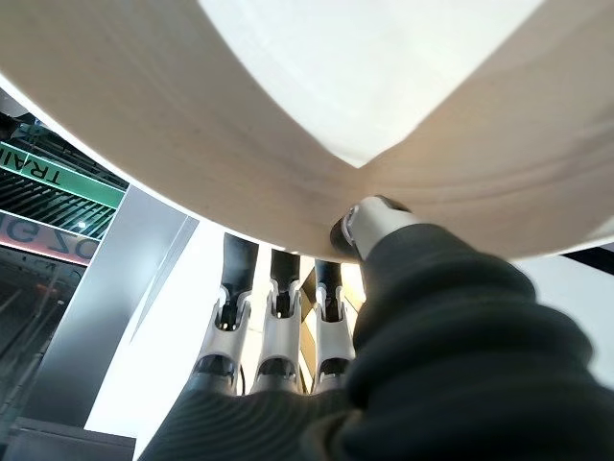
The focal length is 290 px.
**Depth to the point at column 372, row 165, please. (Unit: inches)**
5.1

